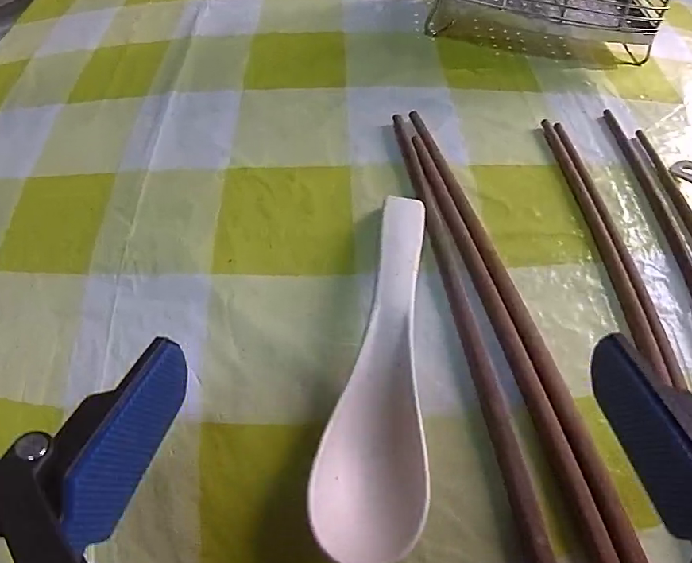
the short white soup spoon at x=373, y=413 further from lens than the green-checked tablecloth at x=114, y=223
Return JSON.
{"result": false}
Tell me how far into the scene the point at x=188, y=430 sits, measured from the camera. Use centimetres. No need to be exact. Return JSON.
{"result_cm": 16}
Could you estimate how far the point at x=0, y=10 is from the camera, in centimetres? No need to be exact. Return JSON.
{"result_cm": 34}
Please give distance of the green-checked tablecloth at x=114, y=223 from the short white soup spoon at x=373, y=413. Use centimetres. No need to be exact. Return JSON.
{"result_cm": 14}
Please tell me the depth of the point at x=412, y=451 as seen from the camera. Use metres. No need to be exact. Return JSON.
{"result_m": 0.15}
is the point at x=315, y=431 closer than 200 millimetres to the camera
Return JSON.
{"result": true}
